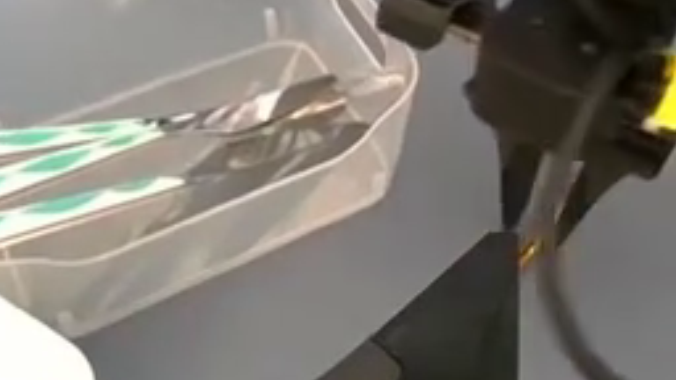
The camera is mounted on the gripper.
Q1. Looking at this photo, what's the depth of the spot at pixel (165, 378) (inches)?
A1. 15.1

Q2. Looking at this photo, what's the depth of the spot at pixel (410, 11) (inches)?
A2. 13.6

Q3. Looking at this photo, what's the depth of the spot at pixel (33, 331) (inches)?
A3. 12.2

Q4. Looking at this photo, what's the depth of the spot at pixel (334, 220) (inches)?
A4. 16.6

